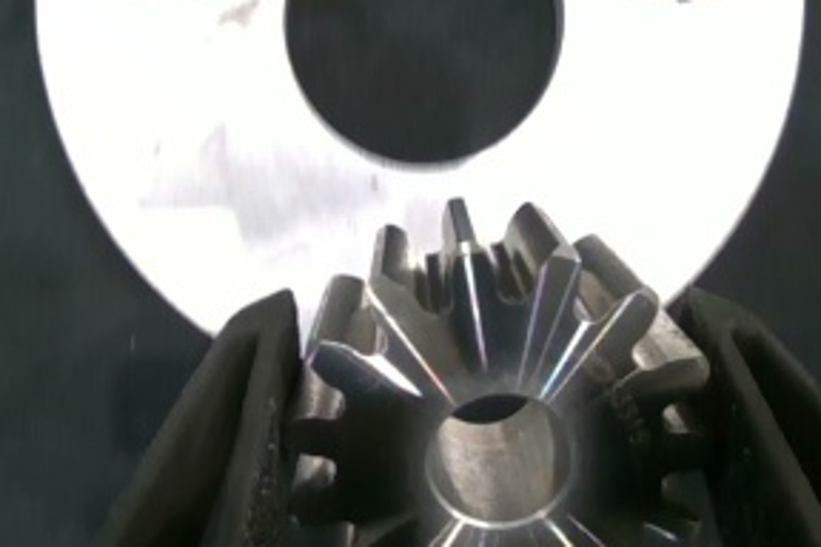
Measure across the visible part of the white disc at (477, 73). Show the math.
Actual size ≈ 13.9 cm
Edge pixels: (54, 113), (798, 43)
Size in pixels = sqrt((798 - 54)^2 + (113 - 43)^2) = 747 px
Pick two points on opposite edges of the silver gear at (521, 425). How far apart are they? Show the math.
Actual size ≈ 4.5 cm
Edge pixels: (301, 397), (697, 449)
Size in pixels = sqrt((697 - 301)^2 + (449 - 397)^2) = 399 px
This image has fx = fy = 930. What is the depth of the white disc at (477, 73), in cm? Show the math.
Distance = focal length * actual size / size in pixels = 930 * 13.9 / 747 = 17.3 cm
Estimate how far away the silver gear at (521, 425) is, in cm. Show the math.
Distance = focal length * actual size / size in pixels = 930 * 4.5 / 399 = 10.5 cm
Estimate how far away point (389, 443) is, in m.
0.104
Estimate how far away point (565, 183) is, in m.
0.174
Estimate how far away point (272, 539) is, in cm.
9.7
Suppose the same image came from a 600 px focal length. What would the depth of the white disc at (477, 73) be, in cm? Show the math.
Distance = focal length * actual size / size in pixels = 600 * 13.9 / 747 = 11.2 cm
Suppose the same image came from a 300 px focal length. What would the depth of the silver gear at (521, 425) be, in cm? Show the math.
Distance = focal length * actual size / size in pixels = 300 * 4.5 / 399 = 3.4 cm
